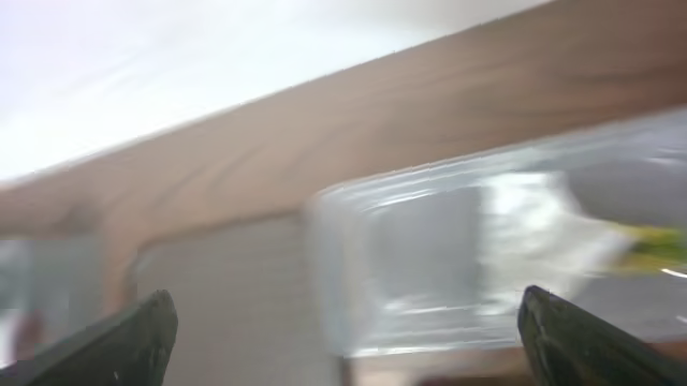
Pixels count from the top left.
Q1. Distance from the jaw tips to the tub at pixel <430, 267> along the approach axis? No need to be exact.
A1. About 214 mm

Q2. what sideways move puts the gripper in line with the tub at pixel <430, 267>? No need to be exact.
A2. Right by 89 mm

